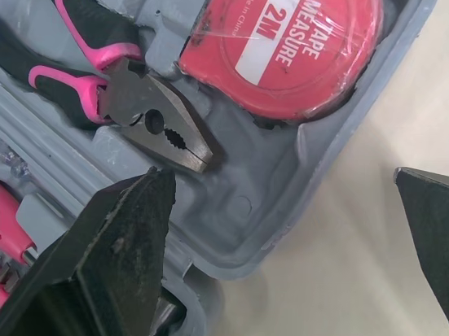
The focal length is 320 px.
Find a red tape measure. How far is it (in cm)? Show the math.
Location: (285, 44)
Endpoints: (185, 45), (376, 45)
Span in the image = 376 - 185 = 191 px
Actual span ≈ 5.6 cm
Distance from the camera = focal length × actual span / span in the image = 320 × 5.6 / 191 = 9.4 cm
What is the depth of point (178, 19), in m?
0.101
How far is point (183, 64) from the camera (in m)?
0.100
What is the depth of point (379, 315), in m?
0.105
